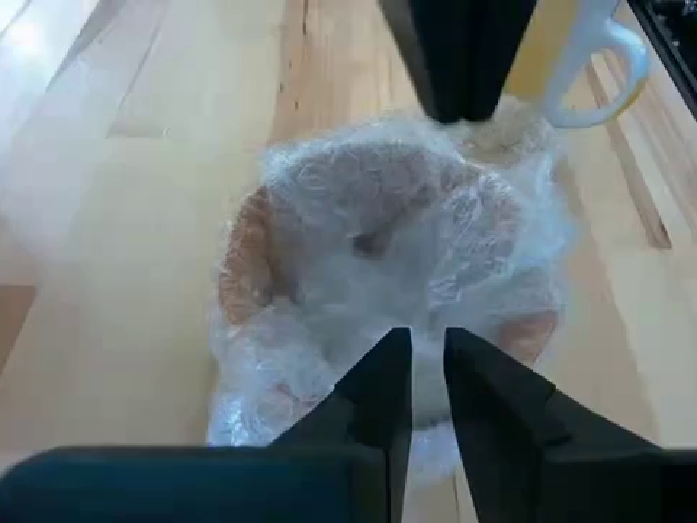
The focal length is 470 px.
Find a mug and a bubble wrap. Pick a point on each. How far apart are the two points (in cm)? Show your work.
Mug: at (574, 29), depth ≈ 21.7 cm
Bubble wrap: at (400, 227), depth ≈ 12.9 cm
Difference in the image plane ≈ 13.0 cm
Depth difference = 21.7 - 12.9 = 8.8 cm
Total distance = sqrt(difference in the image plane^2 + depth difference^2) = sqrt(13.0^2 + 8.8^2) = 15.7 cm
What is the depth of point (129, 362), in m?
0.200
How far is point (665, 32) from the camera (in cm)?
40.8
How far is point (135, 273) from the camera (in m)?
0.223
